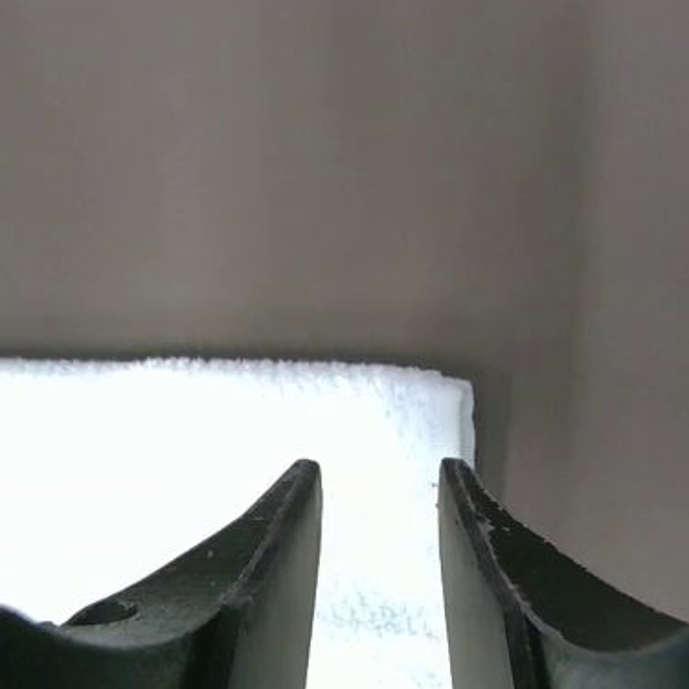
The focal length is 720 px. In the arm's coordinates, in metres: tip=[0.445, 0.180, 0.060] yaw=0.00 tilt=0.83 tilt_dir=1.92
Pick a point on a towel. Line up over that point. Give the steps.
Towel: pixel (22, 485)
Going straight down, the gripper lands at: (437, 438)
Offset right in the picture ≈ -0.145 m
Offset up in the picture ≈ -0.027 m
Picture right, in the arm's axes = (cos(yaw), sin(yaw)) = (cos(0.00), sin(0.00)) = (1.000, 0.000)
Picture up, in the arm's axes = (-sin(yaw), cos(yaw)) = (0.000, 1.000)
Move = offset right * picture right + offset up * picture up = -0.145 * (1.000, 0.000) + (-0.027) * (0.000, 1.000) = (-0.145, -0.027) m
Goal = tip + move = (0.445, 0.180) + (-0.145, -0.027) = (0.300, 0.153) m
Distance to move = sqrt((-0.145)^2 + (-0.027)^2) = 0.147 m
Lined up before moving (within 0.02 m)? 0.147 >= 0.02, so no
